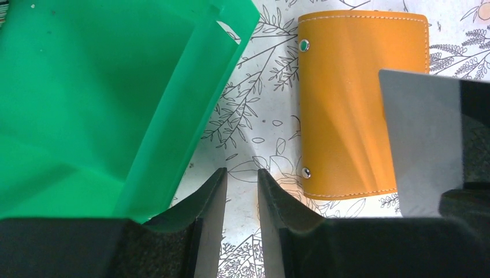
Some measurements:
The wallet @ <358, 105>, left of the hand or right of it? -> right
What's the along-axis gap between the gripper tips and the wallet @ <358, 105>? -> 0.023 m
